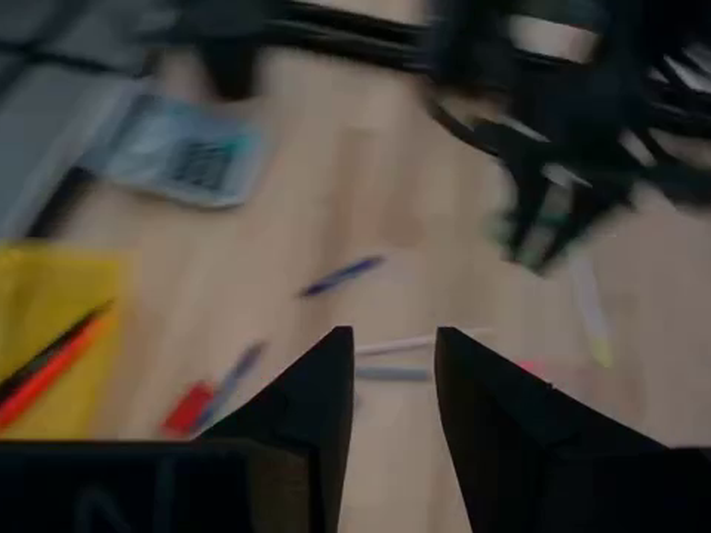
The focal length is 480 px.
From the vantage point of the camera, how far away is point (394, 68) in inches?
24.76

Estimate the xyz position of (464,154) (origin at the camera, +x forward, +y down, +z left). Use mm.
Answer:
(564, -131, -128)

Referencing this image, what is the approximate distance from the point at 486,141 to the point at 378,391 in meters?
0.229

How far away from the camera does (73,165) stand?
0.481m

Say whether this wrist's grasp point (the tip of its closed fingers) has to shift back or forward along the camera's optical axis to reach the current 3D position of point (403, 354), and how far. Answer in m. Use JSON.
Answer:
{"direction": "forward", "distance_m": 0.323}

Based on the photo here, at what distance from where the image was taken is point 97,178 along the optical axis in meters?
0.492

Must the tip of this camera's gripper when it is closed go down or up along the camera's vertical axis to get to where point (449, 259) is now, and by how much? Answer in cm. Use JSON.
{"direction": "up", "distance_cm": 2.7}

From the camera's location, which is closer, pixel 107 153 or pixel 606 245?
pixel 107 153

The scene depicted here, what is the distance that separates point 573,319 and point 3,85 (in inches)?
78.77

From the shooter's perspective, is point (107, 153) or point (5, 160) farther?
point (5, 160)

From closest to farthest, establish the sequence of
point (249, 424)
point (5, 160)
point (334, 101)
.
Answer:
1. point (249, 424)
2. point (334, 101)
3. point (5, 160)

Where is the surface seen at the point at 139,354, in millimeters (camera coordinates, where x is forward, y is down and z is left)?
(406, 75, 183)

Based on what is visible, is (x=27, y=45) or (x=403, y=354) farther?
(x=27, y=45)

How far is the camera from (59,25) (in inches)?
73.27

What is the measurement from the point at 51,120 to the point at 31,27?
1.743 feet

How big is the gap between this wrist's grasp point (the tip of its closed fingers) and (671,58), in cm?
31.5

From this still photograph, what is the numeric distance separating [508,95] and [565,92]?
1.170 ft

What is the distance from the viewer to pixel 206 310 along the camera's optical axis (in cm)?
43.3

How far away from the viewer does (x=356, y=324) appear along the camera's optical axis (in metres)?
0.441

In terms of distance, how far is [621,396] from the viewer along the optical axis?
1.426ft

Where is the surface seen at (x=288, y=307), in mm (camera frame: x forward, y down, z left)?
(443, 38, 62)

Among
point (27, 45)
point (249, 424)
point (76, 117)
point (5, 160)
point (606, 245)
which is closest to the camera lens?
point (249, 424)

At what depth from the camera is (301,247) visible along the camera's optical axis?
0.477 m

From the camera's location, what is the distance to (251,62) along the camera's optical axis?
520 mm

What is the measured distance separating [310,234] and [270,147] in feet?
0.407

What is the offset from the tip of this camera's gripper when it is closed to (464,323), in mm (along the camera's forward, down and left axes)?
(345, 34, -92)

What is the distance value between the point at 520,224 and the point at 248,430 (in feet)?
1.112
